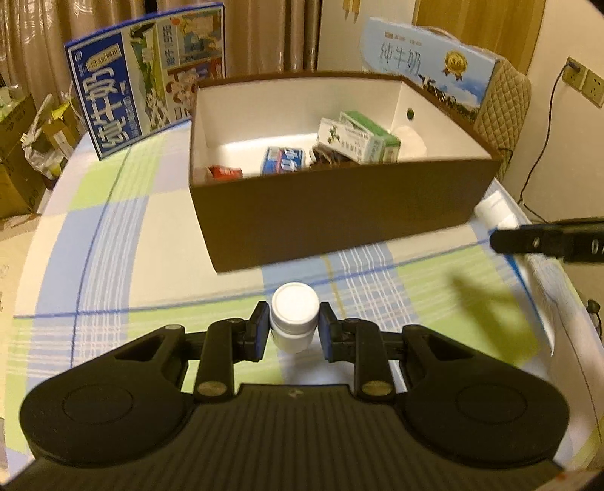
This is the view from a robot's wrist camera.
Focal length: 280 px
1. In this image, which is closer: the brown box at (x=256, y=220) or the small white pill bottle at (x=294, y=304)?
the small white pill bottle
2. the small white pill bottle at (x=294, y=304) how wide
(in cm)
2.3 cm
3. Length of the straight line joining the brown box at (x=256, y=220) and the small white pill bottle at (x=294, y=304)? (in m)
0.118 m
